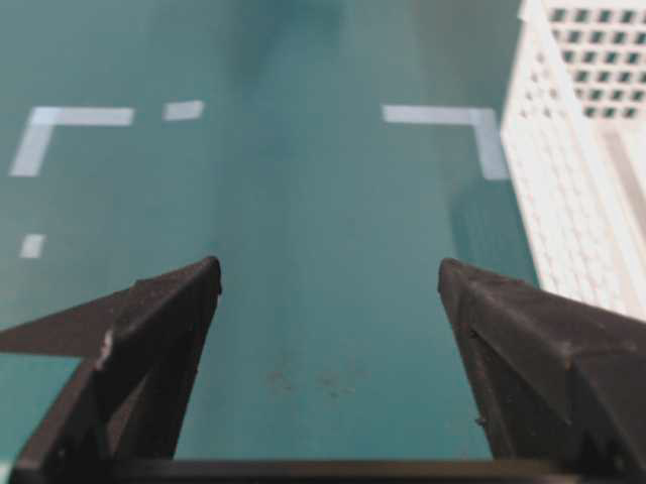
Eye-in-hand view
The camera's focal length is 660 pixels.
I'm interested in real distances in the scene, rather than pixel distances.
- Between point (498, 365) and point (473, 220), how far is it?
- 33 cm
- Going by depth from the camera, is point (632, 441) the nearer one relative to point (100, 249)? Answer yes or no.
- yes
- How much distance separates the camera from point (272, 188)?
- 46 cm
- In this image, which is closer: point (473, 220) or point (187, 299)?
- point (187, 299)
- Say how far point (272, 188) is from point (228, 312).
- 10 cm
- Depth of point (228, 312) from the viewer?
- 40 cm
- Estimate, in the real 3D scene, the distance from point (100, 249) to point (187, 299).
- 32 cm
